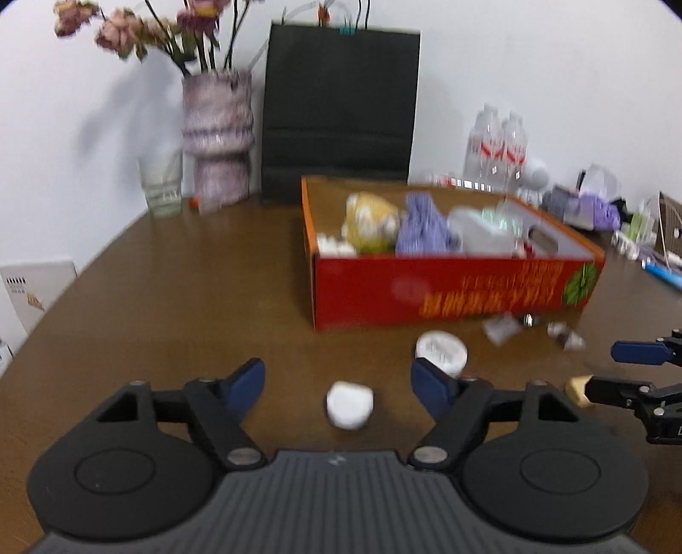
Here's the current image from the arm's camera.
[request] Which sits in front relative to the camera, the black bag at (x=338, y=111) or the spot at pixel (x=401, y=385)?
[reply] It looks like the spot at pixel (x=401, y=385) is nearer.
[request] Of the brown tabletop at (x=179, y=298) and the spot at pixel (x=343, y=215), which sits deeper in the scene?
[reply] It would be the spot at pixel (x=343, y=215).
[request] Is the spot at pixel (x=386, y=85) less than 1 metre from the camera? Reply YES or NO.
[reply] YES.
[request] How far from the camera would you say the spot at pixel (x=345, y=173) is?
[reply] I'd estimate 20.6 inches.
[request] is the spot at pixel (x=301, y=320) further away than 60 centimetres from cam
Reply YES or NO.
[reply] NO.
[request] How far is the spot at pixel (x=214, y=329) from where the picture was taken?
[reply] Around 9.9 inches.
